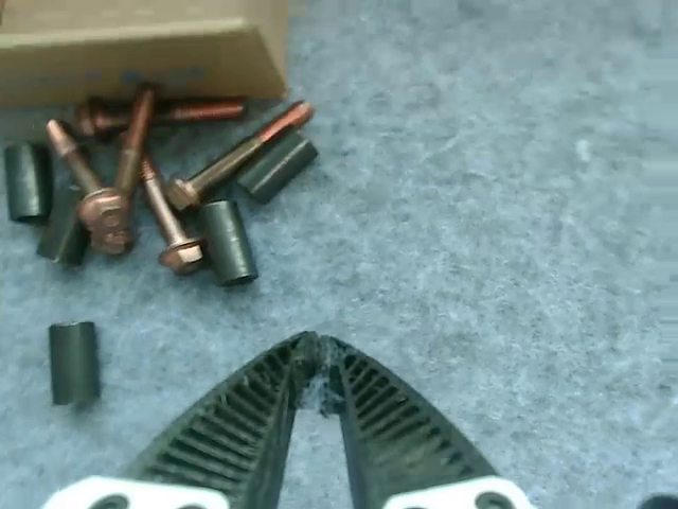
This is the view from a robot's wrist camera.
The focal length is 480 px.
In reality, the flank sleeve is 18 millimetres wide.
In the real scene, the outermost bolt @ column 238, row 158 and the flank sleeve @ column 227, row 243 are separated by 39 millimetres, point to point.
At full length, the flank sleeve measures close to 36 millimetres.
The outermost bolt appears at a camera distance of 209 millimetres.
